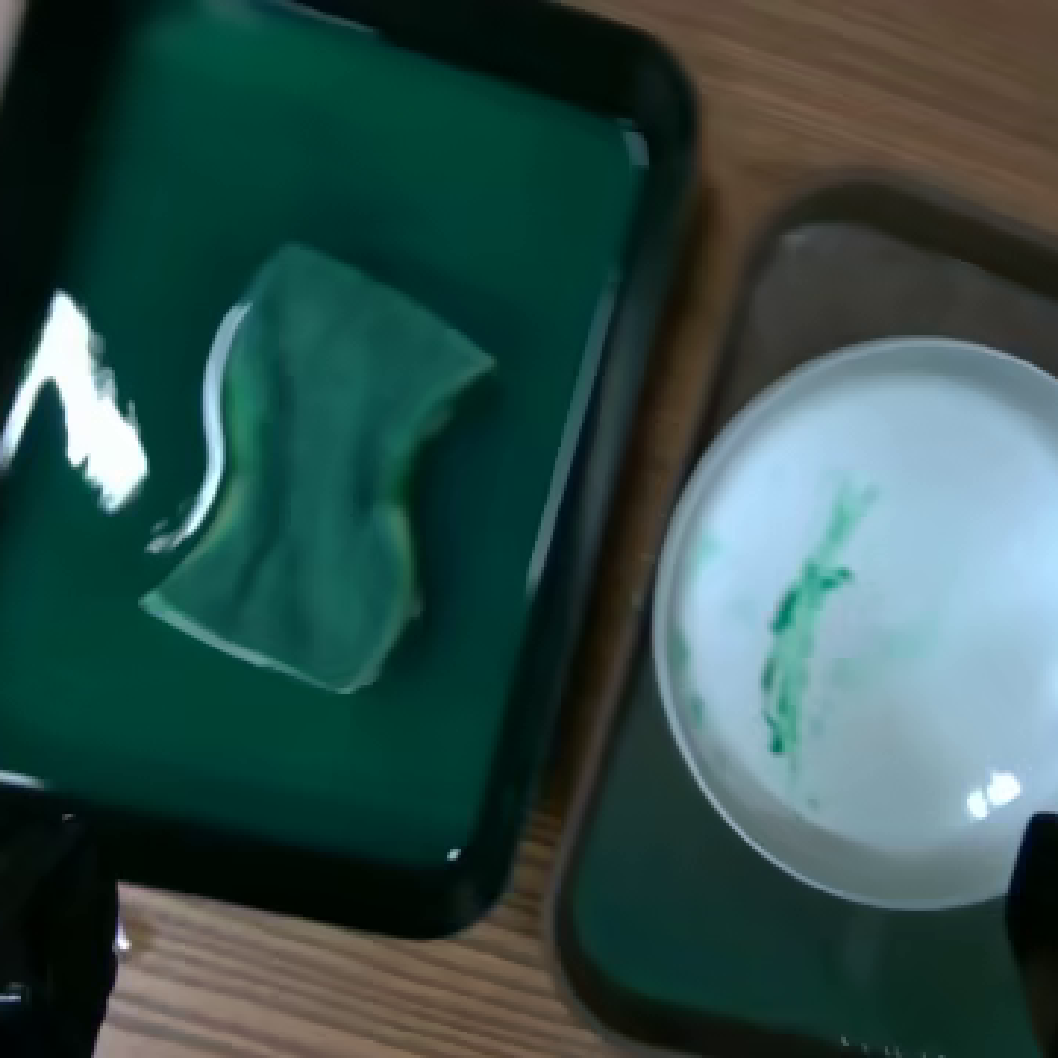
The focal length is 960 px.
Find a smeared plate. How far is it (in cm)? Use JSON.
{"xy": [918, 615], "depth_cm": 32.9}
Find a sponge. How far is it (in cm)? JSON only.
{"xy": [348, 368], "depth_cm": 27.1}
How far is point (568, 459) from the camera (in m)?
0.310
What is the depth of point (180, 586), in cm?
26.6
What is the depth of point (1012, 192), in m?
0.342
